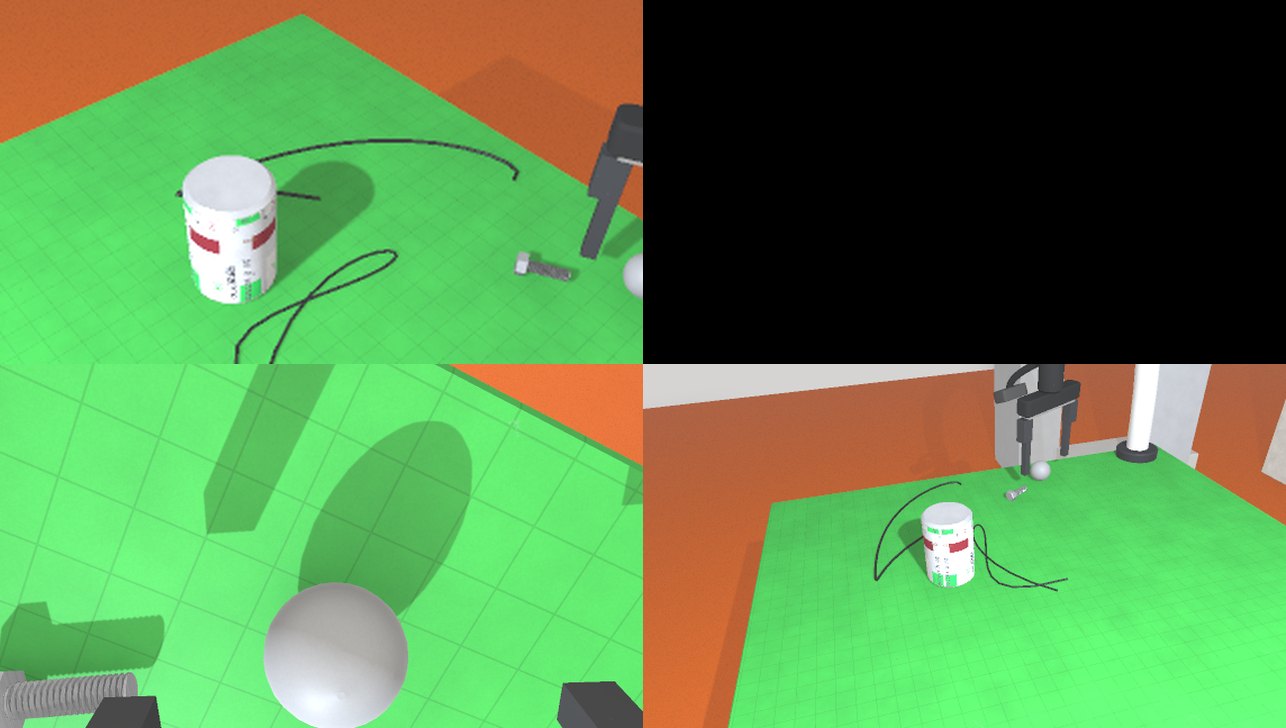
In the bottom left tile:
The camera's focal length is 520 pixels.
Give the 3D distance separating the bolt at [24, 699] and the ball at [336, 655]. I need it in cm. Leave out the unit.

10.1

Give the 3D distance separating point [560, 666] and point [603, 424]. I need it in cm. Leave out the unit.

100.1

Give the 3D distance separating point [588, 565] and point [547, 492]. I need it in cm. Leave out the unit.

2.9

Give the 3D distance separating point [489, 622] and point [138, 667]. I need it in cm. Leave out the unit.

11.7

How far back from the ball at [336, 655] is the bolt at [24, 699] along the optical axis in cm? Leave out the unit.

2.9

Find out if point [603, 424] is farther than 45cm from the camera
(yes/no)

Yes

